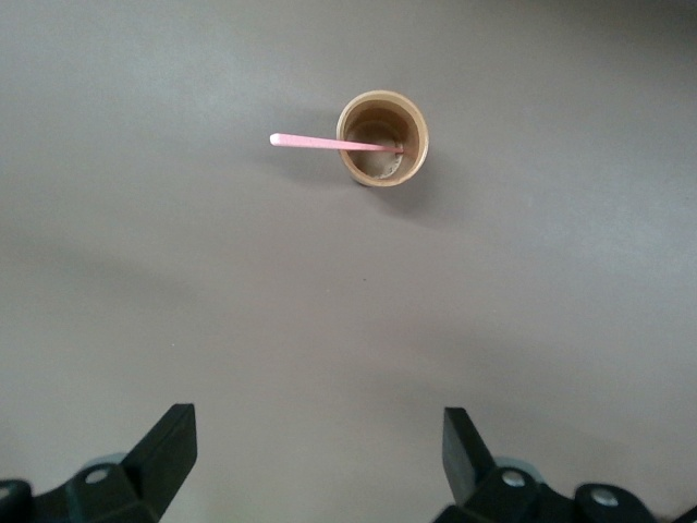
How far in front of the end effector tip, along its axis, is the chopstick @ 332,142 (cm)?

20.5

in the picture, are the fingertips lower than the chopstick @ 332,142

yes

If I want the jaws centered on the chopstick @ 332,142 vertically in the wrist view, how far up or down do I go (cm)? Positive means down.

-13.8

